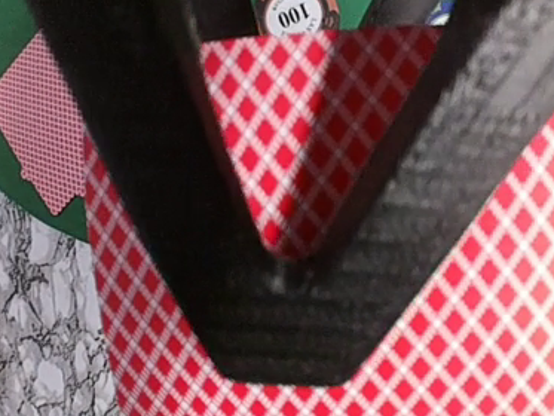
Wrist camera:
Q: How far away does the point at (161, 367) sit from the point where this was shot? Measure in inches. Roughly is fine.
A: 2 inches
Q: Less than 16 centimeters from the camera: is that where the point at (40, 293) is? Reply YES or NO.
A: NO
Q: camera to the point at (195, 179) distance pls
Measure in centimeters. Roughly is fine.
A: 4 centimeters
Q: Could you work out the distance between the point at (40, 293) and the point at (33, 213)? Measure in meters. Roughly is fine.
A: 0.05 meters
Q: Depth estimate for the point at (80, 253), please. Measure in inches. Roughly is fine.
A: 10 inches
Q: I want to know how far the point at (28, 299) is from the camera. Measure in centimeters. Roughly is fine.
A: 28 centimeters
